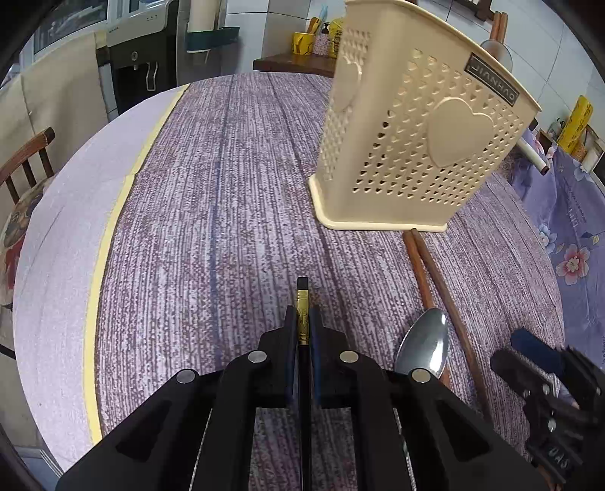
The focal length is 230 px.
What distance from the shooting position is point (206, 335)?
114 mm

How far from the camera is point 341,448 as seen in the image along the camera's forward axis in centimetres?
9.0

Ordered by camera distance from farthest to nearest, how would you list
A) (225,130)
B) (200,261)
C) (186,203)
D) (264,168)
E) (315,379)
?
(225,130) → (264,168) → (186,203) → (200,261) → (315,379)

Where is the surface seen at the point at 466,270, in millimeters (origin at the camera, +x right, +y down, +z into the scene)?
(148, 16, 173)

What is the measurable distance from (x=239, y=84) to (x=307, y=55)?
598 mm

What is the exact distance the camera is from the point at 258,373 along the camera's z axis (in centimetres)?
7.2

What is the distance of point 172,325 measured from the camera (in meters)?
0.113

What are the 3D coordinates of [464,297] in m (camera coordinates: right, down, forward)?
(0.134, 0.036, 0.157)

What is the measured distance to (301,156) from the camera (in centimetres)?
21.7

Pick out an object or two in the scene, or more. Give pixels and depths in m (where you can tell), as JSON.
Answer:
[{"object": "wooden chair", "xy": [23, 159]}, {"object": "cream perforated utensil holder", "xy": [412, 128], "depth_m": 0.101}, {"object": "gold band", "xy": [301, 302]}]

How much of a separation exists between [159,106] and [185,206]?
10.16 inches

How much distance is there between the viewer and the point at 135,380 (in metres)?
0.090

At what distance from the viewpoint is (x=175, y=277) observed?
12.9cm

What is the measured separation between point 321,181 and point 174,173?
0.131 meters

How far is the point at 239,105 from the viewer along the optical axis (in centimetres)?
27.2

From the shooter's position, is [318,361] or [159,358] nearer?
[318,361]

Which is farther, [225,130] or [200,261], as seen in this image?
[225,130]
